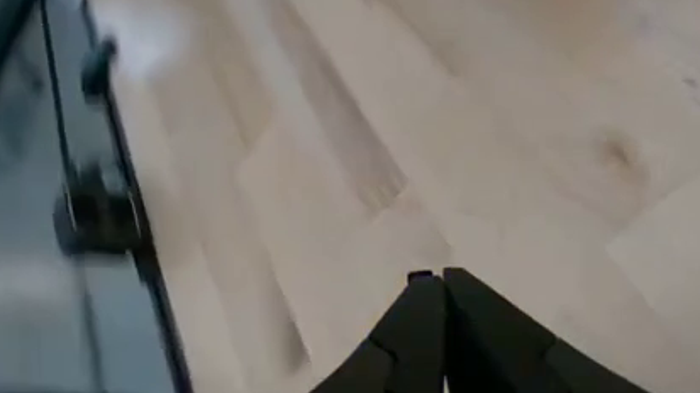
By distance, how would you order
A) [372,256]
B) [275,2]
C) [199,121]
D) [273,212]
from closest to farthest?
1. [372,256]
2. [273,212]
3. [275,2]
4. [199,121]

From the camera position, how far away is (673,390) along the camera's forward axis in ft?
0.528

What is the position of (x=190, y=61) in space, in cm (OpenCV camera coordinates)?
(-11.6, -9.9, 41.0)

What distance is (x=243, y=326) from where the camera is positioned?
31.5 centimetres

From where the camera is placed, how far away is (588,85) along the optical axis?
7.73 inches

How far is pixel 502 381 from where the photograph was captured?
0.210 feet

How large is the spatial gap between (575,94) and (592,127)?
15mm

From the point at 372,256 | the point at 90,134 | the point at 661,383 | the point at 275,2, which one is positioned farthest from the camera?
the point at 90,134

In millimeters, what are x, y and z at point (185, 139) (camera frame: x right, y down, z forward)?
(-115, -40, 395)

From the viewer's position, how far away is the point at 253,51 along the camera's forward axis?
1.162 feet

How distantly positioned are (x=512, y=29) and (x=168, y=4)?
1.073 ft

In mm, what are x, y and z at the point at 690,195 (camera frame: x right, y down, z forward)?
(109, 0, 167)

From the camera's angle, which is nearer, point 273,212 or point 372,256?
point 372,256

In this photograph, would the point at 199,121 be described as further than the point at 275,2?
Yes

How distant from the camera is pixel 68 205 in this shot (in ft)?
1.221

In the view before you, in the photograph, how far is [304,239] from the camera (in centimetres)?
29.1

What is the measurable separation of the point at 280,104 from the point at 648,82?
20.3 cm

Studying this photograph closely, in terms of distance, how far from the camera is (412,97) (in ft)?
0.838

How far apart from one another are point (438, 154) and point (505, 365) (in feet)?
0.590

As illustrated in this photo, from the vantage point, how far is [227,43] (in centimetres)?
37.9

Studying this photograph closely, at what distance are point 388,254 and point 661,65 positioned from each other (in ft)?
0.439

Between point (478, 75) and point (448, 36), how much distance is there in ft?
0.090
